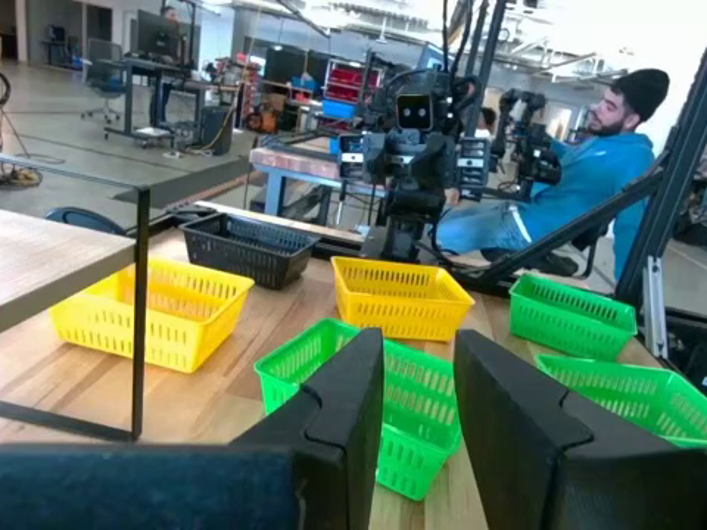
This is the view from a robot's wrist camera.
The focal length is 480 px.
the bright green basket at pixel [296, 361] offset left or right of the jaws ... Left 8 cm
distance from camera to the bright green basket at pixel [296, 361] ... 40 cm
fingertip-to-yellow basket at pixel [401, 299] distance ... 42 cm
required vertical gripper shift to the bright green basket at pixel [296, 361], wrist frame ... Down 15 cm
